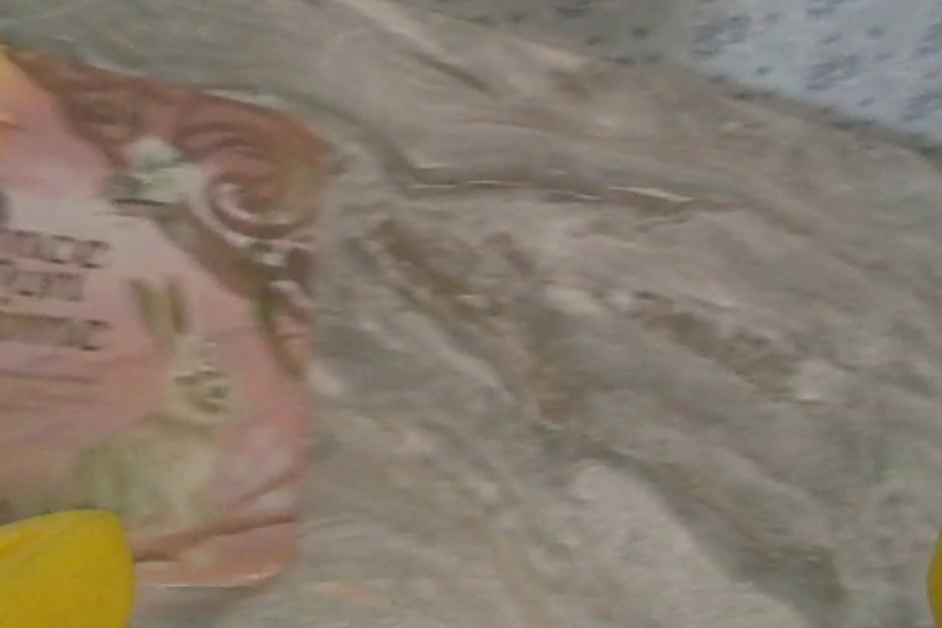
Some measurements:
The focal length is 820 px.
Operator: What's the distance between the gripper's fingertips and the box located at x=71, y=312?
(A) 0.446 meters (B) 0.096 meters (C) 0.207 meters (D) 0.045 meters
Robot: (C) 0.207 meters
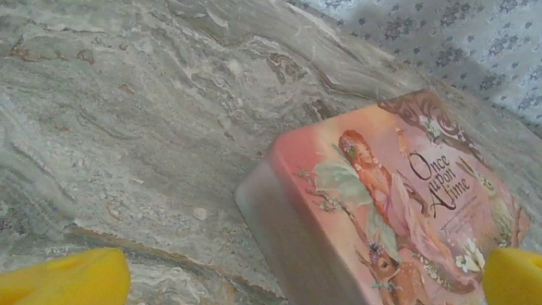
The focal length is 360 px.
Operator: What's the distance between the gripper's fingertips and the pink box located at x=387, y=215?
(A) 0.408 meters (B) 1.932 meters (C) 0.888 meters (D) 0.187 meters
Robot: (D) 0.187 meters
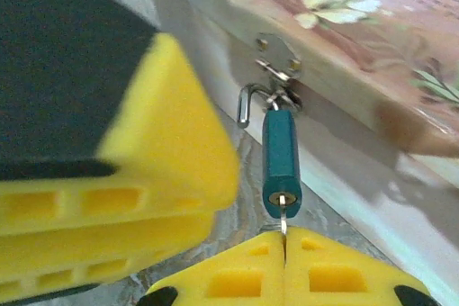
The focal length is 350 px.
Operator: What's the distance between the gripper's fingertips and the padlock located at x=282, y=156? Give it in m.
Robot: 0.025 meters
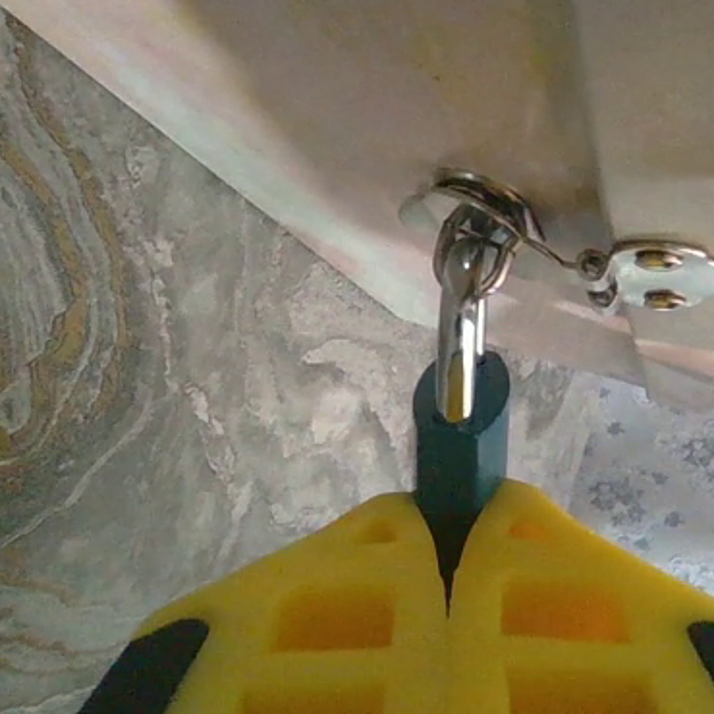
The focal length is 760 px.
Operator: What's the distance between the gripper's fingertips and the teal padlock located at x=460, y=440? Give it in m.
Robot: 0.018 meters
